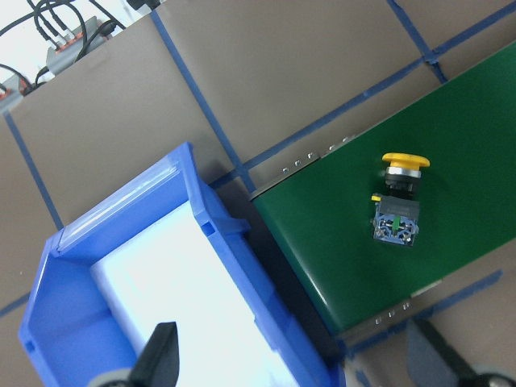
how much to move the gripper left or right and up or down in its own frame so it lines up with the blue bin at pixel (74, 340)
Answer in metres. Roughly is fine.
left 0.19, then down 0.10

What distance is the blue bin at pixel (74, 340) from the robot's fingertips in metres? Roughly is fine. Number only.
0.28

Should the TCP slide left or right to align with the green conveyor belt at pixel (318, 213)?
right

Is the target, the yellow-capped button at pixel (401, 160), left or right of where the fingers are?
right

